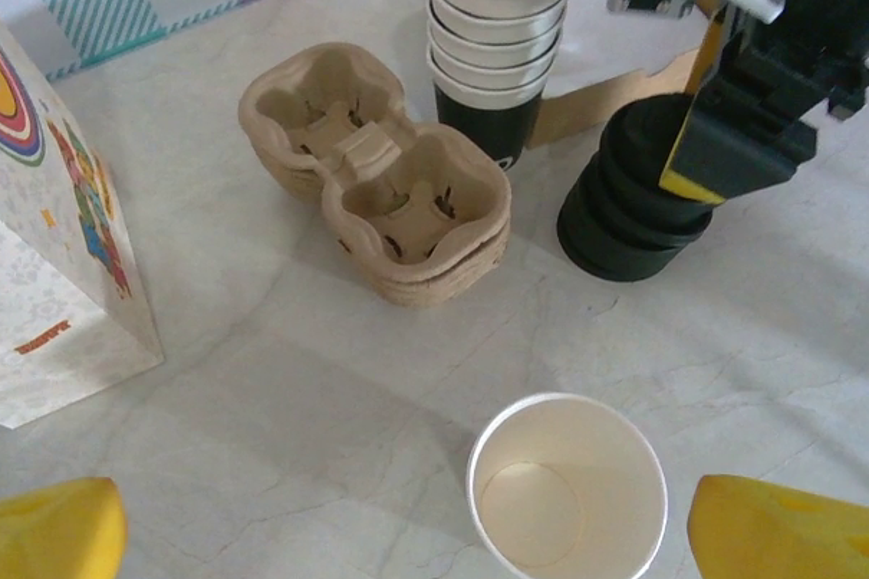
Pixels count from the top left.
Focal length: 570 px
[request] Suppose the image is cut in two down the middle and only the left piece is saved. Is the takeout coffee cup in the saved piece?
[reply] No
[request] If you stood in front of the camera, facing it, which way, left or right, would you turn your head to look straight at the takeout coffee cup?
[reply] Left
